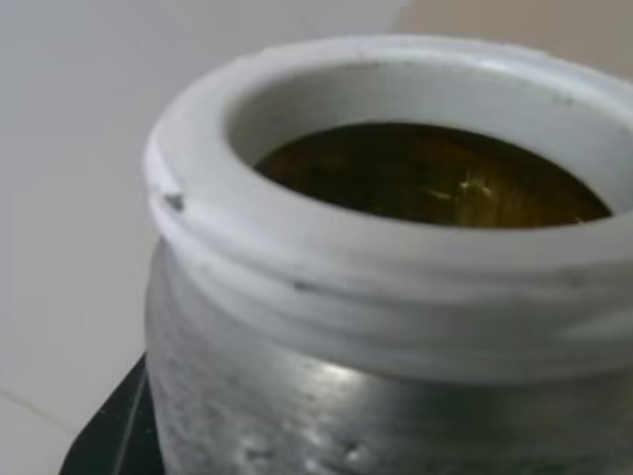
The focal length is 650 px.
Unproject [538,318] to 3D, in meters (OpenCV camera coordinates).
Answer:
(0.022, 0.008, 0.065)

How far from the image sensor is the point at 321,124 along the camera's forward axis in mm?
67

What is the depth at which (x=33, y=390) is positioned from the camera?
0.494 meters

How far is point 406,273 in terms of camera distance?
0.064m

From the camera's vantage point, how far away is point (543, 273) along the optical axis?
0.217 feet

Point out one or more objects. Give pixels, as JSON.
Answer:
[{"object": "open jar", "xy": [434, 370]}]

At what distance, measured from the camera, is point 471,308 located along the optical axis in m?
0.064

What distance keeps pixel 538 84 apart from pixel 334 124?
2.1cm

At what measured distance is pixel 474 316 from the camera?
65mm

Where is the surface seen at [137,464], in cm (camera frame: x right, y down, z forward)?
(-1.7, 2.2, 6.1)

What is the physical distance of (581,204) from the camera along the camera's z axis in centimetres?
6.4

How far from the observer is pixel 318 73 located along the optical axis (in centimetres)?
6.6

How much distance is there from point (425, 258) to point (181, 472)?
0.031 m

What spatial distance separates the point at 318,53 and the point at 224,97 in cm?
1.3

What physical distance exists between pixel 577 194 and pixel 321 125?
0.026 meters
